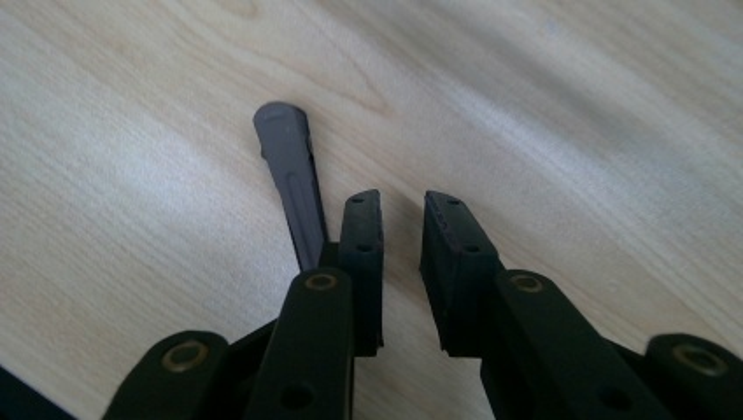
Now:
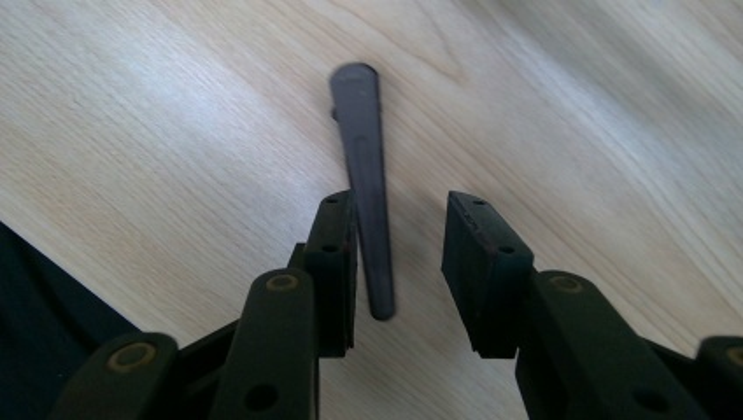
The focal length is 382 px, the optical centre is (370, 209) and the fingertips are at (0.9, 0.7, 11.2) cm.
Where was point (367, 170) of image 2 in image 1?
[302, 206]
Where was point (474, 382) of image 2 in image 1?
out of view
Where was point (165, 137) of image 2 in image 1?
[97, 194]
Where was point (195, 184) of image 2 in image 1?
[129, 240]
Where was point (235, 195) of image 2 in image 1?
[172, 247]
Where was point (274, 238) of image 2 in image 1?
[221, 293]
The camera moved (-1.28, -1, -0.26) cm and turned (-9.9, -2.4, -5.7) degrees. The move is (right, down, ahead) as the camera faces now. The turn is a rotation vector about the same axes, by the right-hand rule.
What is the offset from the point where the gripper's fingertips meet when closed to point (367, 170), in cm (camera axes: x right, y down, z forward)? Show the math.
Match in image 1: (302, 206)
Lens distortion: small
With the camera's turn undone = (302, 206) rotated by (9.9, 2.4, 5.7) degrees = (321, 133)
Shift in x = 321 - 367 = -46 px
Pixels from centre = 321 - 370 = -49 px
Depth = (focal length * move right - pixels from centre * move ahead) / shift = (382 * (-1.28) - (-49) * (-0.26)) / (-46) = (-488.96 - 12.74) / (-46) = -501.7 / (-46) = 10.9 cm
Right of the camera = (x - centre x) * depth / focal length = (367 - 370) * 10.9 / 382 = -0.1 cm
Down from the camera = (y - centre y) * depth / focal length = (170 - 209) * 10.9 / 382 = -1.1 cm
From the fingertips = (right, down, depth) - fingertips = (-0.1, -1.1, 10.9) - (0.9, 0.7, 11.2) = (-1.0, -1.8, -0.3) cm
Is that point where the fingertips would close? maybe
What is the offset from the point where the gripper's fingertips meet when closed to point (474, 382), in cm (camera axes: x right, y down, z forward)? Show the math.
Match in image 1: out of view, so can't triangulate
Depth by eye: about 12.8 cm
Right of the camera = (x - centre x) * depth / focal length = (474 - 370) * 12.8 / 382 = 3.5 cm
Down from the camera = (y - centre y) * depth / focal length = (382 - 209) * 12.8 / 382 = 5.8 cm
From the fingertips = (right, down, depth) - fingertips = (3.5, 5.8, 12.8) - (0.9, 0.7, 11.2) = (2.6, 5.1, 1.6) cm
Is that point where the fingertips would close? no
